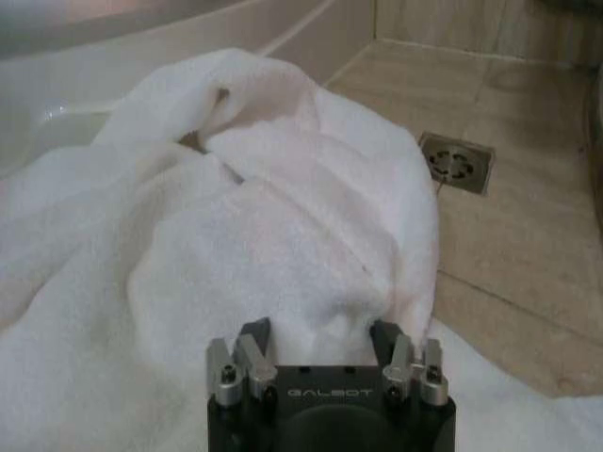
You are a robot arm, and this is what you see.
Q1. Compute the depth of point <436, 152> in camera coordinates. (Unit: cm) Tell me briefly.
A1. About 39.3 centimetres from the camera.

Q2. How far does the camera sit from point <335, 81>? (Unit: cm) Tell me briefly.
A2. About 58.8 centimetres.

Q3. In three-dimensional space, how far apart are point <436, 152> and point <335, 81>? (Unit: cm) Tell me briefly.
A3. 26.4 centimetres

